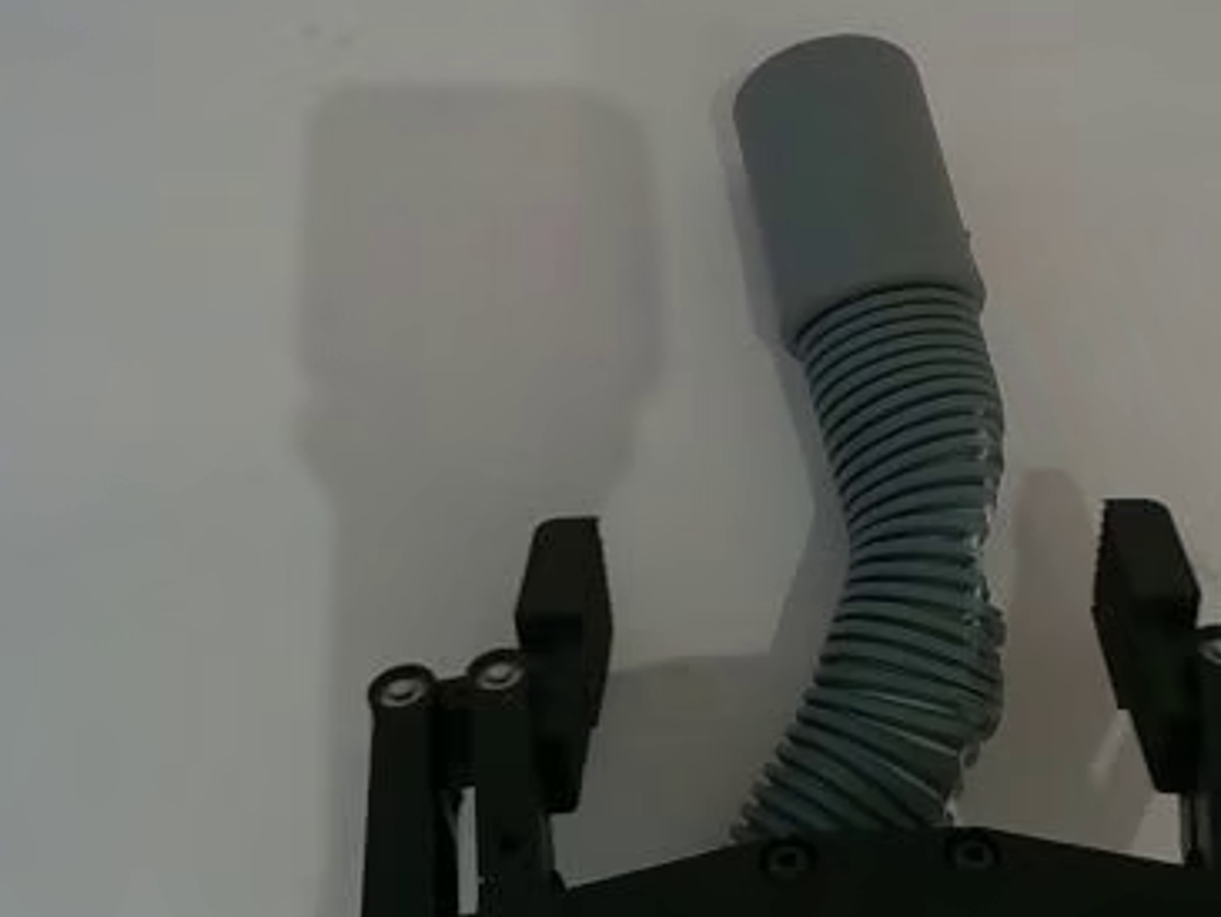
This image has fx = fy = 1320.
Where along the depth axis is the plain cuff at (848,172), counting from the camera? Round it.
~18 centimetres.
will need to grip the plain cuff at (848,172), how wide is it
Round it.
~3 centimetres.
